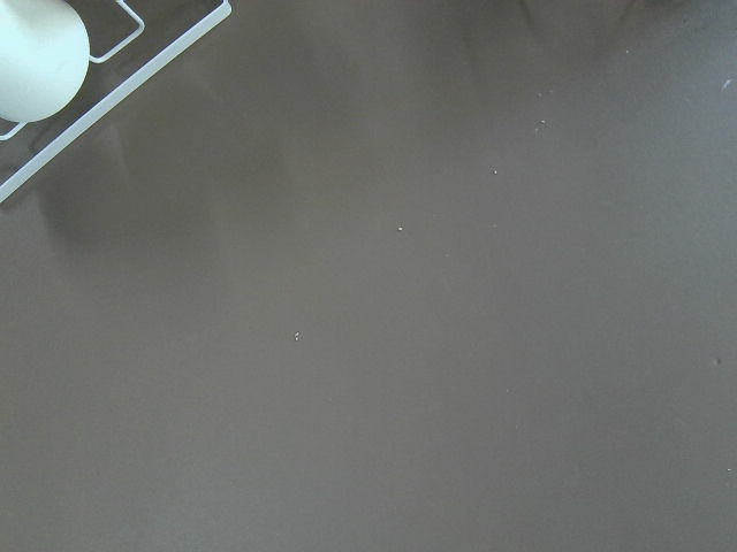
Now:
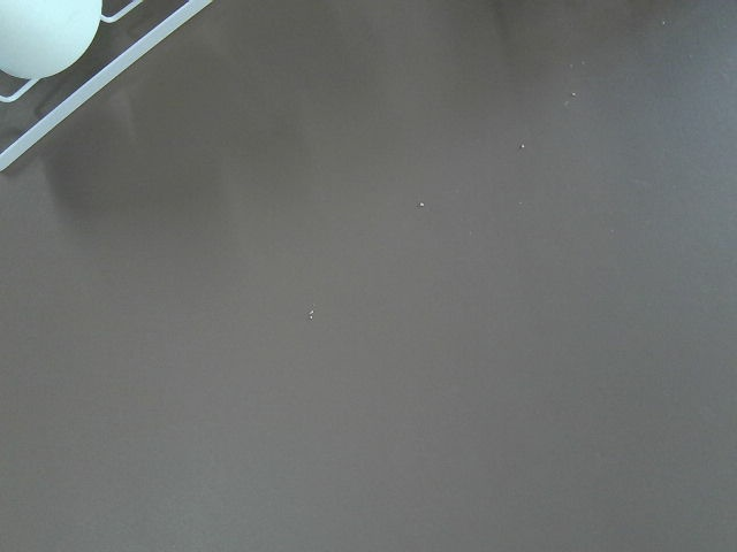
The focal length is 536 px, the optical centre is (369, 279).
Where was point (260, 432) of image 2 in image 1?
[250, 452]
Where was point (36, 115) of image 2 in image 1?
[30, 151]
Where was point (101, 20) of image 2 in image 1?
[91, 61]
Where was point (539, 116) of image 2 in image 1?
[511, 143]
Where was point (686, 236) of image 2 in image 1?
[655, 254]
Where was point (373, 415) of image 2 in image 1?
[358, 433]
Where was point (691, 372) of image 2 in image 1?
[663, 384]
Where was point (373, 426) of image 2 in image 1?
[359, 443]
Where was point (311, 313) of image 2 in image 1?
[297, 335]
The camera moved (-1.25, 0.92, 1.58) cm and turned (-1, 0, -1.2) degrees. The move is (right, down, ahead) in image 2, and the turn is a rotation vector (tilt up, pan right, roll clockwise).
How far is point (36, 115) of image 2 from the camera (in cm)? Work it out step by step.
Same point in image 1: (30, 151)
Lens distortion: small
Corrected for the turn = (30, 151) rotated by (1, 0, 1.2) degrees = (31, 134)
Parallax in y = 134 - 115 = 19 px
Pixels from centre = 134 - 279 = -145 px
Depth = (focal length · move down - pixels from centre · move ahead) / parallax = (536 · 0.92 - (-145) · 1.58) / 19 = (493.12 - (-229.1)) / 19 = 722.22 / 19 = 38.0 cm
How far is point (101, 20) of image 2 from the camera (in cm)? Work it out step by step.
Same point in image 1: (91, 61)
Lens distortion: small
Corrected for the turn = (91, 61) rotated by (1, 0, 1.2) degrees = (94, 44)
Parallax in y = 44 - 20 = 24 px
Pixels from centre = 44 - 279 = -235 px
Depth = (focal length · move down - pixels from centre · move ahead) / parallax = (536 · 0.92 - (-235) · 1.58) / 24 = (493.12 - (-371.3)) / 24 = 864.42 / 24 = 36.0 cm
